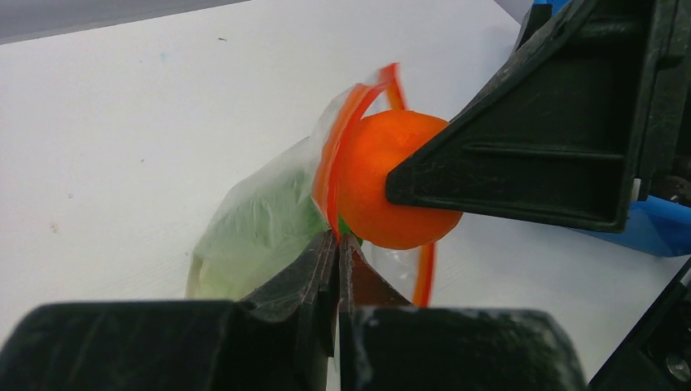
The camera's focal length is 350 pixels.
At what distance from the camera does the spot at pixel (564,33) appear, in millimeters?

110mm

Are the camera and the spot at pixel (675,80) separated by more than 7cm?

Yes

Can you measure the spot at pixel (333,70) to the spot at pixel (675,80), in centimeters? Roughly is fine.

46cm

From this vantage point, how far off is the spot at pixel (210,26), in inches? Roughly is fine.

20in

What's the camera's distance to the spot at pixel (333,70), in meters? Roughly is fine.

0.53m

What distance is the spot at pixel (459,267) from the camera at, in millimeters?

422mm

